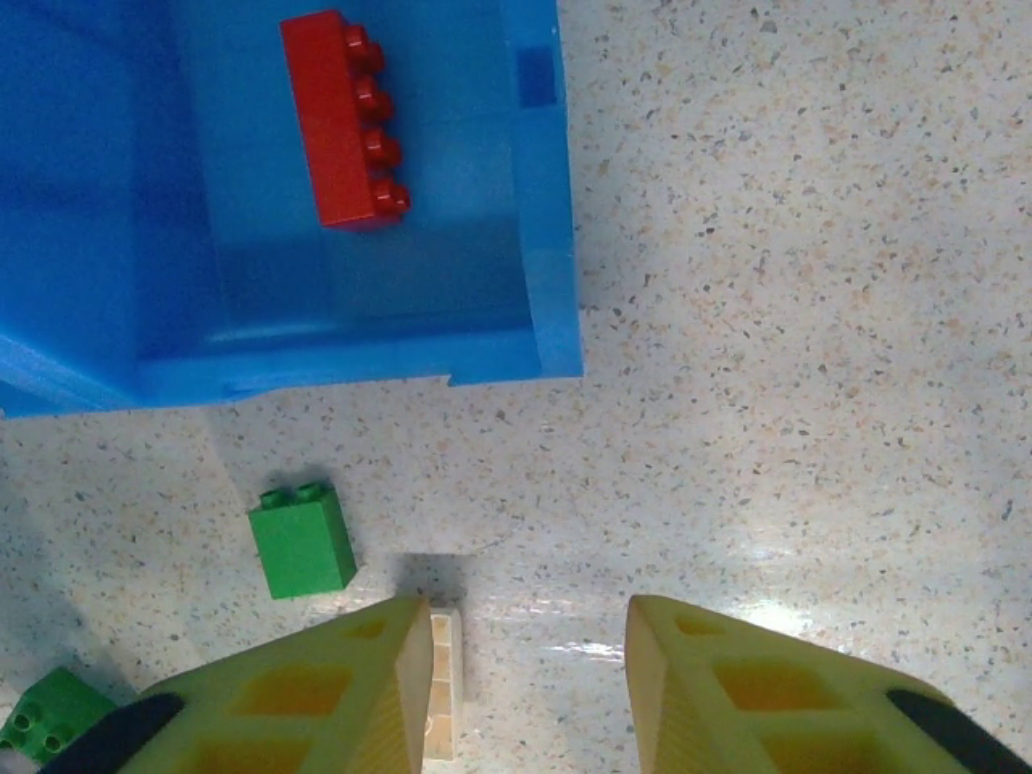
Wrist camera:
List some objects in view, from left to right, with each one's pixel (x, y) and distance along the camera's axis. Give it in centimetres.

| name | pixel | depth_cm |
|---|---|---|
| green toy block | [60, 707] | 27.5 |
| blue plastic bin | [162, 241] | 21.4 |
| green toy block | [302, 542] | 24.7 |
| red toy block | [332, 63] | 19.5 |

